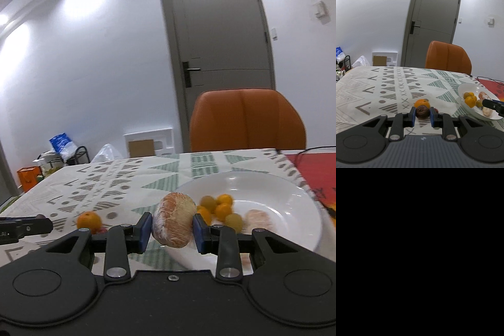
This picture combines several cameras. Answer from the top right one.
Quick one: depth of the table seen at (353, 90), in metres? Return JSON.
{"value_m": 0.26}
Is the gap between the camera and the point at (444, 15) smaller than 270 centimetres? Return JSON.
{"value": true}
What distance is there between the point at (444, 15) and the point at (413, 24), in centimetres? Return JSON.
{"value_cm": 59}
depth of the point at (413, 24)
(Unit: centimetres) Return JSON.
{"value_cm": 137}
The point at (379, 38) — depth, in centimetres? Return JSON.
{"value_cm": 139}
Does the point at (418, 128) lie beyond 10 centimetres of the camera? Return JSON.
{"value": true}
